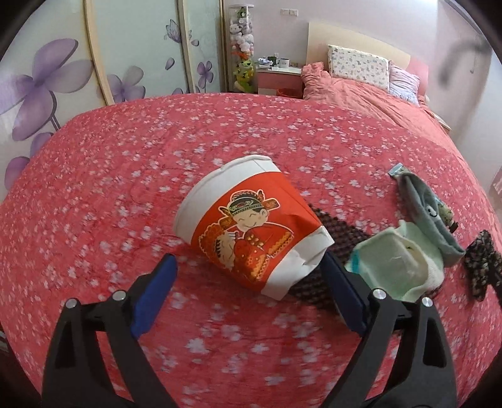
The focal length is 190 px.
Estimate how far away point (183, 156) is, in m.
0.21
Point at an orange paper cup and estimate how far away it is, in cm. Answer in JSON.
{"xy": [244, 216], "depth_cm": 10.6}
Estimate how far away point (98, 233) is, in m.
0.14
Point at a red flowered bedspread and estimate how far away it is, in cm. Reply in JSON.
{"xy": [86, 220], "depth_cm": 15.3}
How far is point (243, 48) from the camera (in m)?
1.43
